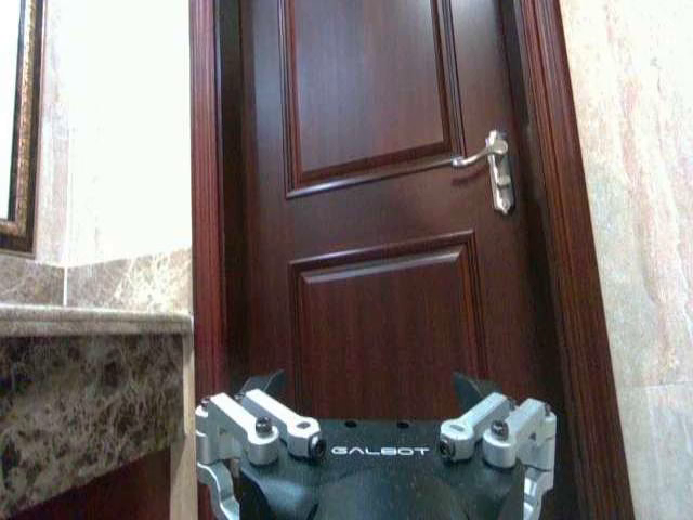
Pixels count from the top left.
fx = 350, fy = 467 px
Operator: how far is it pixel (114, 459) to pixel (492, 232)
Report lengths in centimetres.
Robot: Approximately 80.6 cm
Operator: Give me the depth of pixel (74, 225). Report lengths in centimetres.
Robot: Approximately 92.5 cm
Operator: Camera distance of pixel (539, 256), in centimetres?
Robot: Approximately 71.6 cm
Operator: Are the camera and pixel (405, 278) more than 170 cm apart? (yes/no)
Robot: No
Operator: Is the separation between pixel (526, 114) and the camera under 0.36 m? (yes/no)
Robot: No
